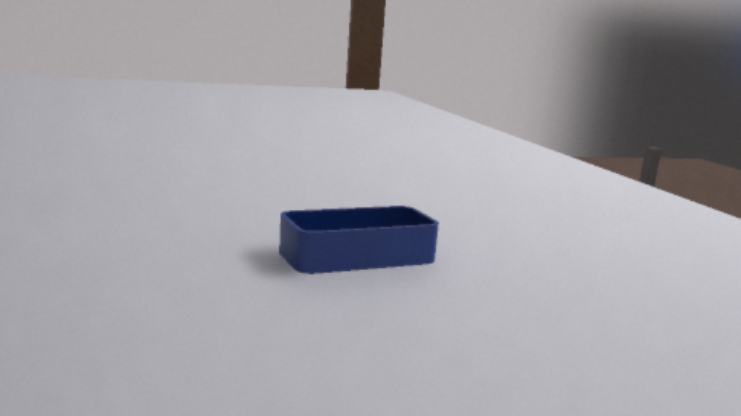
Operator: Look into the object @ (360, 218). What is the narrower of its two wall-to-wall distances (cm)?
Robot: 3 cm
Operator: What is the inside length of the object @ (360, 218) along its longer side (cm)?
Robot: 7 cm
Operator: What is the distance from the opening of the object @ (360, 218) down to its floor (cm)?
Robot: 2 cm
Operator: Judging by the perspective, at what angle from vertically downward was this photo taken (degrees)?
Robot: 75°
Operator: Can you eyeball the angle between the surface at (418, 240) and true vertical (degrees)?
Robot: 0°
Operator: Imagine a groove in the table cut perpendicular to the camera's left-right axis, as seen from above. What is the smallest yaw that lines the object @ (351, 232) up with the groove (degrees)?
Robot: 65°
